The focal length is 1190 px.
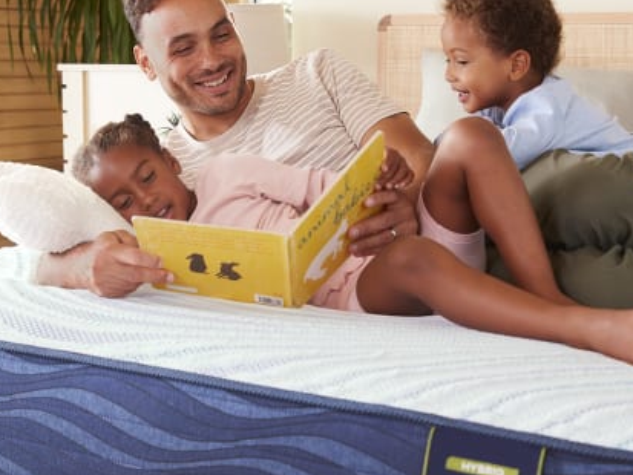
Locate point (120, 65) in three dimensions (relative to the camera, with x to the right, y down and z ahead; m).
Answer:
(-0.76, -0.67, 4.59)

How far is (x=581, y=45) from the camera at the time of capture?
334cm

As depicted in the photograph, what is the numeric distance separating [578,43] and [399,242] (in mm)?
1938

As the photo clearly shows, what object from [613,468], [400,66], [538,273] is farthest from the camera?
[400,66]

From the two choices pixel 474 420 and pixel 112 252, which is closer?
pixel 474 420

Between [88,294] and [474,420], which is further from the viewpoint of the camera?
[88,294]

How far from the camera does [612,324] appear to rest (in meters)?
1.36

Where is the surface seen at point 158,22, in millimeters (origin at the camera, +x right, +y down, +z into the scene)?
(-279, -381, 2096)

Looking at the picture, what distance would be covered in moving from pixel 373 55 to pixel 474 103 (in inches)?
69.2

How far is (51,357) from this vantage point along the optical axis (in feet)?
4.88

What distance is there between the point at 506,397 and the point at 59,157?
5116mm

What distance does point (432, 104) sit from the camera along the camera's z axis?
325 cm

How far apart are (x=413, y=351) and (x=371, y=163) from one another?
1.11ft

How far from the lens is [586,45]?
3.34m

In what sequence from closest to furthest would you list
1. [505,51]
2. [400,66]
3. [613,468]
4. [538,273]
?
1. [613,468]
2. [538,273]
3. [505,51]
4. [400,66]

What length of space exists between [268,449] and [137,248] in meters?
0.46

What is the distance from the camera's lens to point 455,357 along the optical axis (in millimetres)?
1336

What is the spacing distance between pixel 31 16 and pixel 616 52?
2.91m

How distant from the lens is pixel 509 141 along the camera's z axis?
1853 mm

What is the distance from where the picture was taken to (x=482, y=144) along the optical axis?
64.9 inches

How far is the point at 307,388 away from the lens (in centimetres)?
131

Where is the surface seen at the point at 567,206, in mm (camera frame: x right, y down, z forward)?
(368, -46, 1740)

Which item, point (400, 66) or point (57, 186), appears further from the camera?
point (400, 66)
